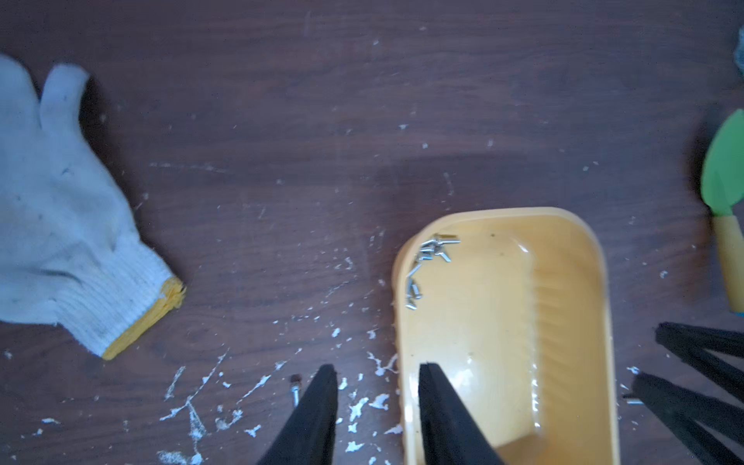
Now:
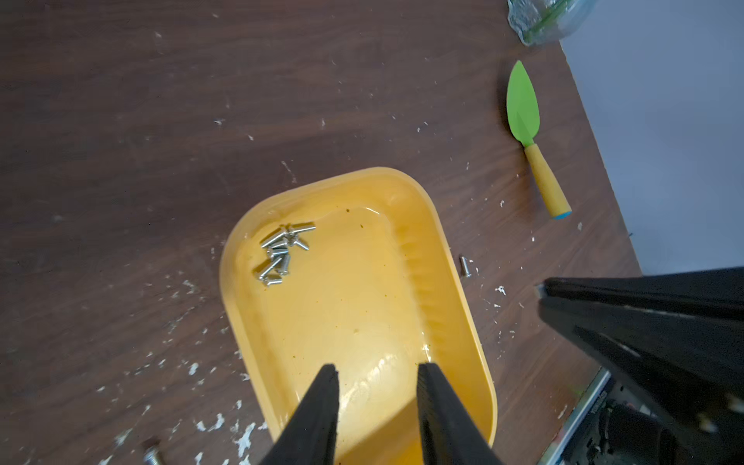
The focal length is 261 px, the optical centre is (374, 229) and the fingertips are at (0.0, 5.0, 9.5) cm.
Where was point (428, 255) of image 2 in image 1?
[572, 307]
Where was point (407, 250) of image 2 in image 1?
[544, 294]
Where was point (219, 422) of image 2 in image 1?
[343, 385]
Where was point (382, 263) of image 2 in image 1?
[511, 297]
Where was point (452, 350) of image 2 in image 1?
[569, 415]
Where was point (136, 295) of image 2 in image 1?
[313, 258]
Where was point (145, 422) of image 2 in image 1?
[295, 360]
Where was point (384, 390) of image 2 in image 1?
[483, 421]
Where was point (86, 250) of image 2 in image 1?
[290, 211]
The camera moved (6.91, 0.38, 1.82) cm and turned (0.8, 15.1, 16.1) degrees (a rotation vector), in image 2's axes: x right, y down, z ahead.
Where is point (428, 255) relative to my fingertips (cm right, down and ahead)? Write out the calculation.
Same point in image 1: (572, 307)
Lens distortion: small
Corrected for the turn = (572, 307) rotated by (-0.8, -15.1, -16.1) degrees = (492, 258)
Parallax in x = 492 − 428 = 64 px
Pixels from centre = 492 − 374 = 118 px
Depth = (focal length × move right − pixels from centre × move ahead) ÷ parallax = (261 × 6.91 − 118 × 1.82) ÷ 64 = (1803.51 − 214.76) ÷ 64 = 1588.75 ÷ 64 = 24.8 cm
Right of the camera ≈ 5.1 cm
Down from the camera ≈ 2.3 cm
From the fingertips = (right, down, depth) − fingertips = (5.1, 2.3, 24.8) − (0.0, 5.0, 9.5) = (5.1, -2.7, 15.3) cm
Between the fingers? no
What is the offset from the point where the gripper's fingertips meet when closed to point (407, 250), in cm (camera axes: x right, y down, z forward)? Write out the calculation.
Same point in image 1: (544, 294)
Lens distortion: small
Corrected for the turn = (544, 294) rotated by (-0.8, -15.1, -16.1) degrees = (470, 255)
Parallax in x = 470 − 407 = 63 px
Pixels from centre = 470 − 374 = 96 px
Depth = (focal length × move right − pixels from centre × move ahead) ÷ parallax = (261 × 6.91 − 96 × 1.82) ÷ 63 = (1803.51 − 174.72) ÷ 63 = 1628.79 ÷ 63 = 25.9 cm
Right of the camera ≈ 3.3 cm
Down from the camera ≈ 1.9 cm
From the fingertips = (right, down, depth) − fingertips = (3.3, 1.9, 25.9) − (0.0, 5.0, 9.5) = (3.3, -3.1, 16.4) cm
Between the fingers? no
